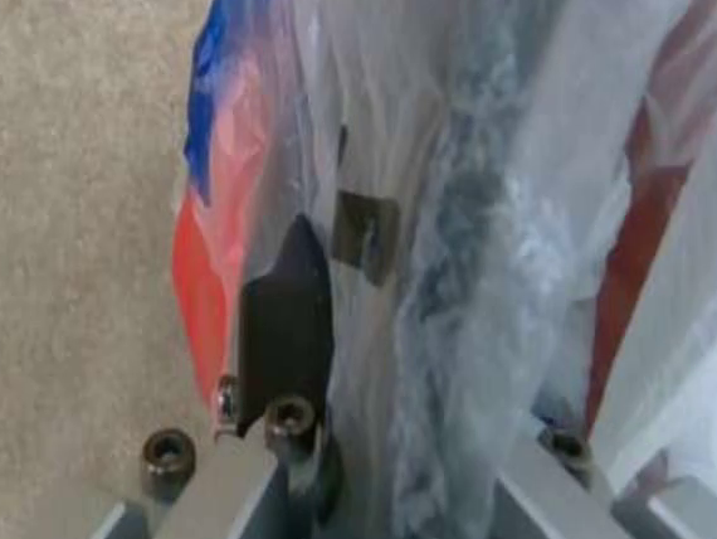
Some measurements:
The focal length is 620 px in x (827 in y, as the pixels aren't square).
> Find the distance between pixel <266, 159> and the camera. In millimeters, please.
About 132 mm from the camera.
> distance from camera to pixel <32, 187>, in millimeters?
Its depth is about 399 mm.
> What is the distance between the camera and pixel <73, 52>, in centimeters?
The depth is 42.7 cm.
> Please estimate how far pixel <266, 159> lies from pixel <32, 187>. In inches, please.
That's roughly 13.4 in.
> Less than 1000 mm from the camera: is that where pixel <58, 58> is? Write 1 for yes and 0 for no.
1
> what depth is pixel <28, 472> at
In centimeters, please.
Roughly 36.7 cm from the viewpoint.
